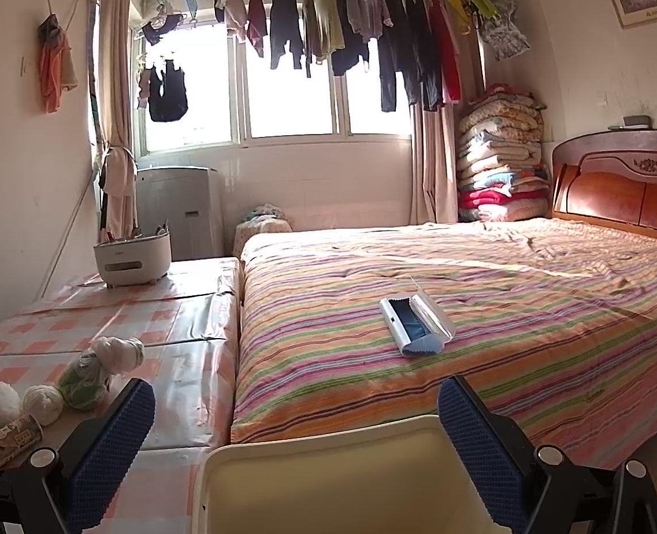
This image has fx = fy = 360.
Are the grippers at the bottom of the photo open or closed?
They look open, with only one blue-padded finger of each clearly in view and nothing held against it.
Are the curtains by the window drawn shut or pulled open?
The curtains are pulled open to the sides.
Is the multicoloured striped bedspread at pixel (525, 322) further back in the scene than pixel (279, 292)? True or false?
False.
Tell me how far into the scene pixel (504, 14) sits, measured from the camera.
Roughly 186.5 centimeters from the viewpoint.
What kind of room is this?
A bedroom
Tell me if pixel (222, 365) is beyond 30 centimeters from the camera. True or false?
True.
